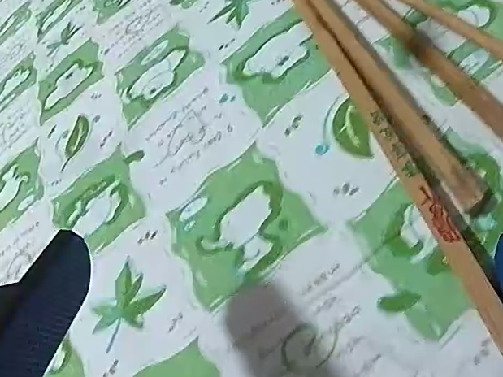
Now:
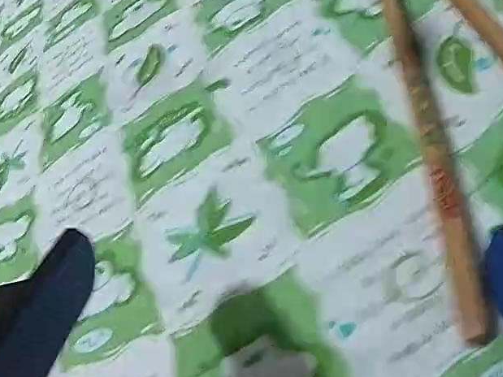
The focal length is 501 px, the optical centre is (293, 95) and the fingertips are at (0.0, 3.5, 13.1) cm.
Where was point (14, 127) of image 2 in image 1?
out of view
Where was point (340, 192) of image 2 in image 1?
[239, 265]
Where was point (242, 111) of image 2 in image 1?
[154, 184]
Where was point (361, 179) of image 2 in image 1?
[257, 251]
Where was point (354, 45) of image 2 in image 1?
[256, 112]
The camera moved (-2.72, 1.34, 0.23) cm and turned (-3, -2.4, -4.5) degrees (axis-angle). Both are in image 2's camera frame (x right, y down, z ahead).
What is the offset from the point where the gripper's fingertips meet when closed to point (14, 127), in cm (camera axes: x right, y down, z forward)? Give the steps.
In image 1: out of view, so can't triangulate
Estimated depth ~ 23.7 cm
Right of the camera ~ -14.9 cm
Down from the camera ~ 1.7 cm
Offset = (right, down, depth) - fingertips = (-14.9, 1.7, 23.7) - (0.0, 3.5, 13.1) = (-14.9, -1.8, 10.6) cm
Would closing now pinch that exact spot? no
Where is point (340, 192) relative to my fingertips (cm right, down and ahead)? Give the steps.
In image 1: (239, 265)
Lens distortion: small
With the camera's turn undone = (239, 265) rotated by (3, 2.4, 4.5) degrees = (249, 232)
Parallax in x = 249 - 340 = -91 px
Pixels from centre = 249 - 293 = -44 px
Depth = (focal length * move right - pixels from centre * move ahead) / parallax = (501 * (-2.72) - (-44) * 0.23) / (-91) = (-1362.72 - (-10.12)) / (-91) = -1352.6 / (-91) = 14.9 cm
Right of the camera = (x - centre x) * depth / focal length = (340 - 293) * 14.9 / 501 = 1.4 cm
Down from the camera = (y - centre y) * depth / focal length = (192 - 95) * 14.9 / 501 = 2.9 cm
Offset = (right, down, depth) - fingertips = (1.4, 2.9, 14.9) - (0.0, 3.5, 13.1) = (1.4, -0.6, 1.8) cm
Would closing now pinch that exact spot? no
